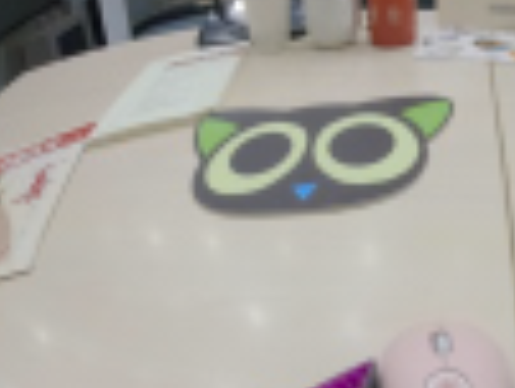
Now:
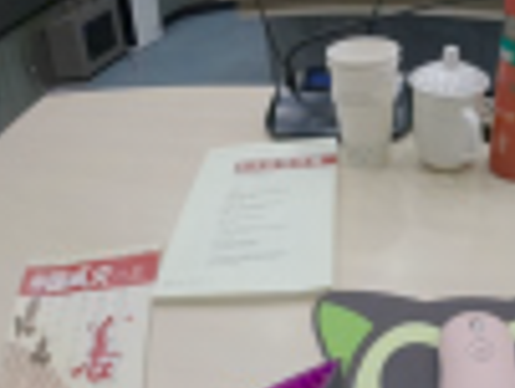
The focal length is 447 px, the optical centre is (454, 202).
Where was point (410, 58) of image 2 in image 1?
hidden
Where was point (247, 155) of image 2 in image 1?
[176, 59]
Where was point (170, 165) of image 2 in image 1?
[118, 79]
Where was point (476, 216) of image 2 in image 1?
[348, 67]
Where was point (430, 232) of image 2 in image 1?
[305, 78]
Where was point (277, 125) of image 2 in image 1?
[204, 39]
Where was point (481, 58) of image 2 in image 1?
hidden
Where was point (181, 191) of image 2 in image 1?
[122, 89]
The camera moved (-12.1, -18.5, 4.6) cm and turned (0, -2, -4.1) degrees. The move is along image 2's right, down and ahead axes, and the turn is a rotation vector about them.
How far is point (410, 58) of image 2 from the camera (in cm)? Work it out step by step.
In image 1: hidden, so can't triangulate
Depth ≈ 220.3 cm
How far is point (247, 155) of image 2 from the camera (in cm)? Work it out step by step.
In image 1: (176, 59)
Lens distortion: too large to triangulate
Depth ≈ 52.1 cm
